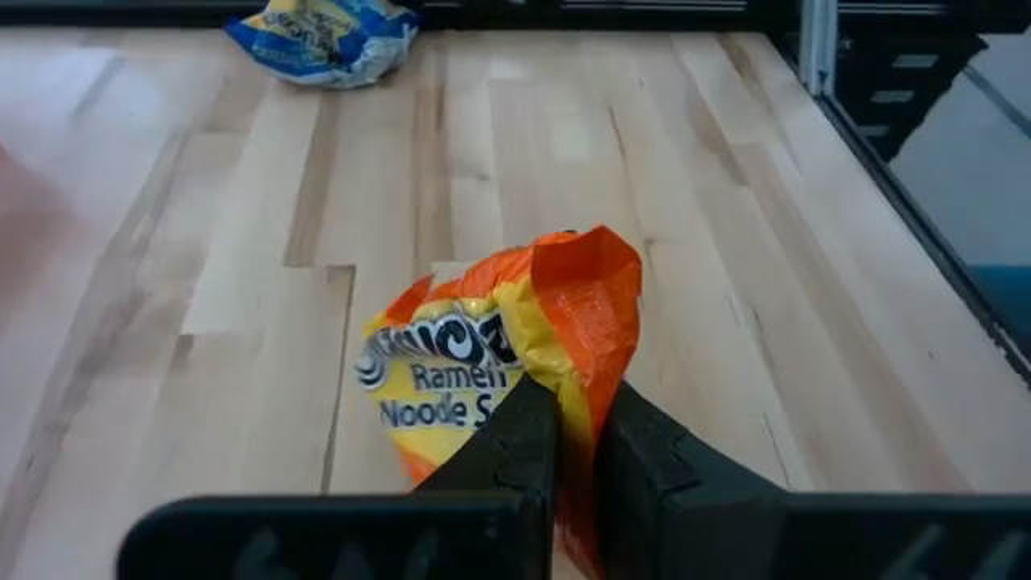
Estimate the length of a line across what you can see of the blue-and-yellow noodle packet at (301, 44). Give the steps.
Physical size ≈ 12.7 cm
Edge pixels: (239, 44), (409, 44)
Apparent size = 409 - 239 = 170 px
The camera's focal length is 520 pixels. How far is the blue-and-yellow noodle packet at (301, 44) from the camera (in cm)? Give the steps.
Depth = focal length * physical size / apparent size = 520 * 12.7 / 170 = 38.8 cm
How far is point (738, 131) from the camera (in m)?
0.411
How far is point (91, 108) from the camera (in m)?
0.384
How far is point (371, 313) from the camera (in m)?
0.289
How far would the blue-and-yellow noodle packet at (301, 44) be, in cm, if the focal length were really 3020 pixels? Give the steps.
Depth = focal length * physical size / apparent size = 3020 * 12.7 / 170 = 225.6 cm
